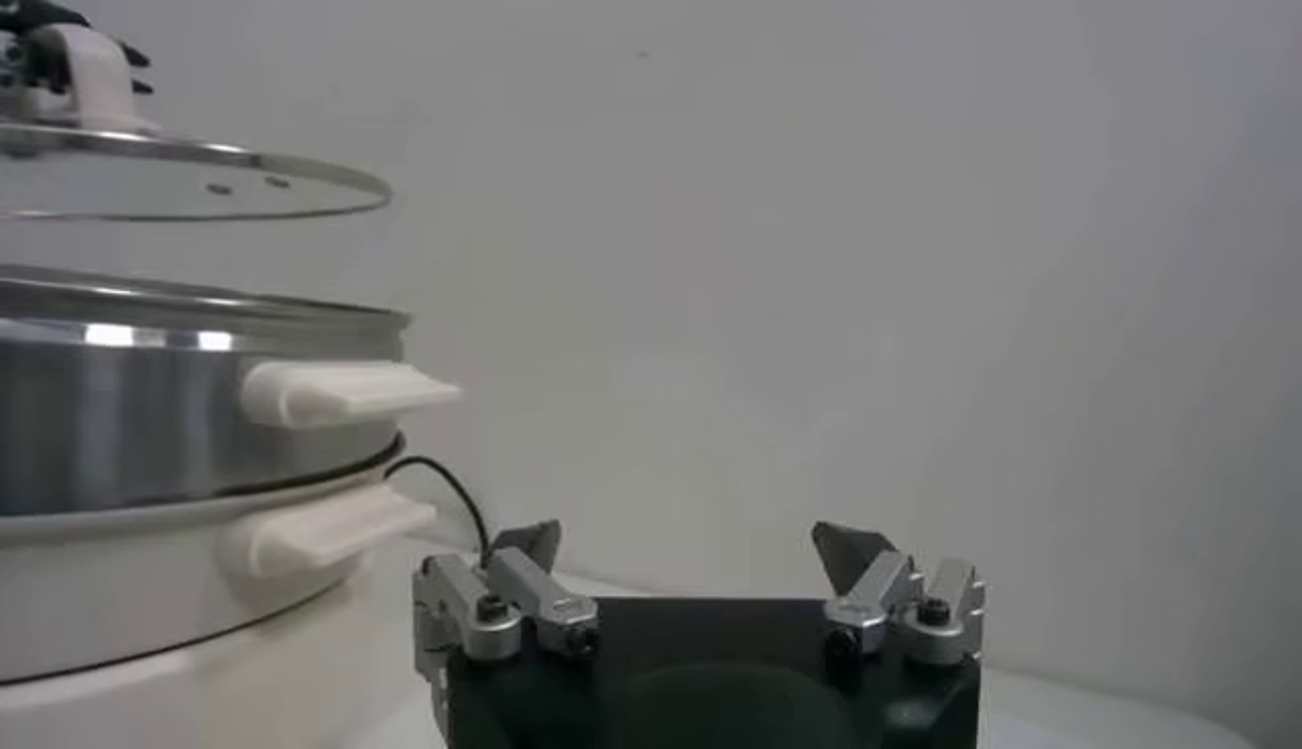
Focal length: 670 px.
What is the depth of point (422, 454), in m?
0.642
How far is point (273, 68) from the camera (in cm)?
67.1
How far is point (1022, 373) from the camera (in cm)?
49.4
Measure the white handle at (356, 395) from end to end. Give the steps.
Actual size ≈ 8.9 cm
Opposite edges: (241, 395), (458, 395)
Size in the image = 458 - 241 = 217 px
